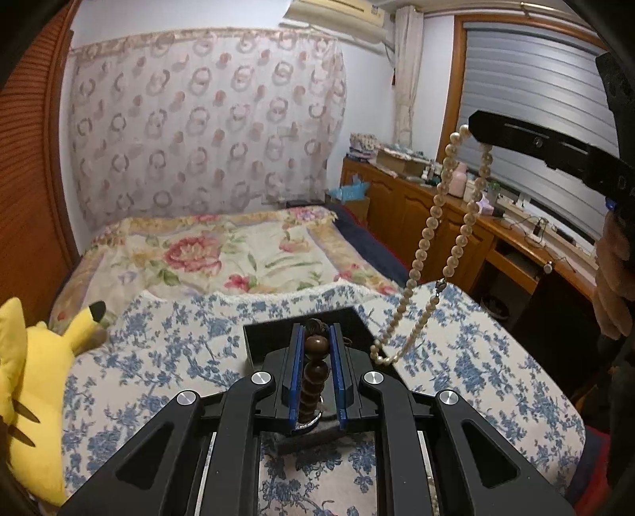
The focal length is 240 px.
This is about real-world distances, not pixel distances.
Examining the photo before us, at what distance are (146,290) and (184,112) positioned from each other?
56.38 inches

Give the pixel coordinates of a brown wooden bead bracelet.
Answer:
(316,367)

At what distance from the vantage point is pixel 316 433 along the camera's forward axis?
15.7 centimetres

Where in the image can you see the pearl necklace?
(425,243)

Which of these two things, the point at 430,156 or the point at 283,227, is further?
the point at 430,156

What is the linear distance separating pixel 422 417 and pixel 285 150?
206.5 cm

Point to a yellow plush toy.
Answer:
[28, 397]

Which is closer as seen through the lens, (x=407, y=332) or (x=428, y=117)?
(x=407, y=332)

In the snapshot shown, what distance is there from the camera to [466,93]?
1.26 metres

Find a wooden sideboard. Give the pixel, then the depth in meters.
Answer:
[417,206], 1.489 meters

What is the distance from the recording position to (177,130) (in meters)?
1.35

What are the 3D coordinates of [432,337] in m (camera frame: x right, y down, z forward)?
(0.174, 0.101, 0.329)

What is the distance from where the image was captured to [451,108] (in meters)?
1.39

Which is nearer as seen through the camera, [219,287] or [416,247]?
[219,287]

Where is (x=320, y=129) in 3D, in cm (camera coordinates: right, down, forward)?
(3.1, -119.3, 182.1)

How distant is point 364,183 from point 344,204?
0.27 metres

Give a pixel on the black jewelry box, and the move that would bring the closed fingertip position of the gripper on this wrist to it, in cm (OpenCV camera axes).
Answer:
(262, 341), offset (-5.9, 4.2, 12.0)

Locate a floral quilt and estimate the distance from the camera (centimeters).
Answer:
[222, 254], 94.5 centimeters

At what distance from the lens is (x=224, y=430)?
0.05m

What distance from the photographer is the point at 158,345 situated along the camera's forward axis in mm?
469

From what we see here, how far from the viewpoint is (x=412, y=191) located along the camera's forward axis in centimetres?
150.5

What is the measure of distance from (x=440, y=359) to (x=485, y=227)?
3.712 feet

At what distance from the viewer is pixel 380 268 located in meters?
1.00
